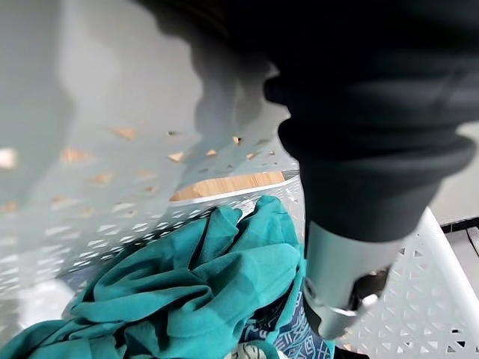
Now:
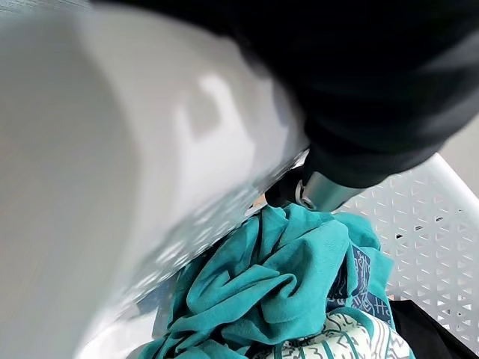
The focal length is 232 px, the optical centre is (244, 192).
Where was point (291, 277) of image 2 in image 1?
[206, 290]
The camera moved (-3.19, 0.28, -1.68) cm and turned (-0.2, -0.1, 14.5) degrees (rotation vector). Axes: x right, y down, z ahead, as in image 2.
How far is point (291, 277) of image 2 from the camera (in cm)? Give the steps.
Same point in image 1: (206, 290)
Lens distortion: small
With the camera's turn undone = (206, 290) rotated by (0.2, 0.1, -14.5) degrees = (232, 295)
Parallax in x = 232 - 291 = -59 px
Pixels from centre = 232 - 244 = -12 px
Depth = (focal length * move right - pixels from centre * move ahead) / parallax = (232 * (-3.19) - (-12) * (-1.68)) / (-59) = (-740.08 - 20.16) / (-59) = -760.24 / (-59) = 12.9 cm
